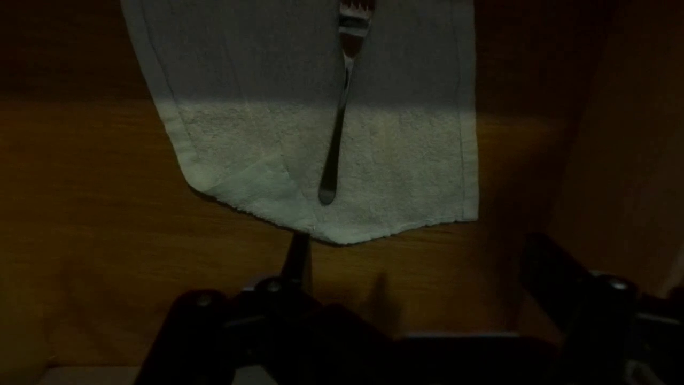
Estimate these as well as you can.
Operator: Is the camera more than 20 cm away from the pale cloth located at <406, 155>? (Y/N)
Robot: Y
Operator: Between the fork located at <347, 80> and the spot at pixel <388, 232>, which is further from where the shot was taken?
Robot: spot at pixel <388, 232>
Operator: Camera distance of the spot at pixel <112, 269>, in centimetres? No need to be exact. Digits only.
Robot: 35
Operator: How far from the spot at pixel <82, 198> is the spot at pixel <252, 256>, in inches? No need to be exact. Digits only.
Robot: 6
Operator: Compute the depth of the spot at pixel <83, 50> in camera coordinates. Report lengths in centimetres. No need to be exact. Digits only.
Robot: 27
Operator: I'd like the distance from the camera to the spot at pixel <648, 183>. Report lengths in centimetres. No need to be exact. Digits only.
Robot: 23
